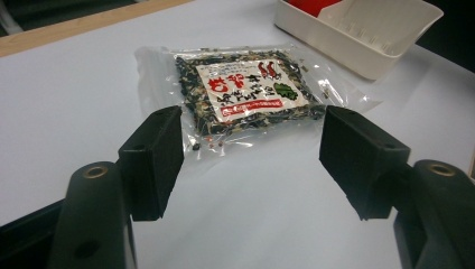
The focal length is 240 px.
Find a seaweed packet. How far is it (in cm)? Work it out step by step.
Pixel: (247, 89)
Edge pixels: (141, 103), (366, 98)
Size in pixels = sqrt((366 - 141)**2 + (103 - 98)**2) = 225 px
Actual size ~ 30.4 cm
Depth = focal length * actual size / size in pixels = 240 * 30.4 / 225 = 32.4 cm
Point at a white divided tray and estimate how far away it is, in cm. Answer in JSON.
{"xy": [363, 30], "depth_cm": 46.3}
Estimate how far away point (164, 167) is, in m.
0.083
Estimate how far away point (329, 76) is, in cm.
34.4
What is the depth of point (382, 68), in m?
0.363
